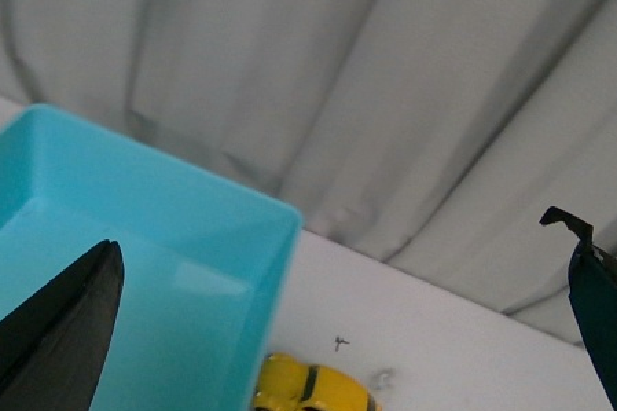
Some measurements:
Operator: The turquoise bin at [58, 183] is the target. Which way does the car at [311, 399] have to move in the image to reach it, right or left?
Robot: Left.
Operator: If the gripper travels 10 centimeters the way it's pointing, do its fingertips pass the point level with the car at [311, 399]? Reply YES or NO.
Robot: NO.
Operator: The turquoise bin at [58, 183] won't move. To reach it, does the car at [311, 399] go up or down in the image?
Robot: Up.
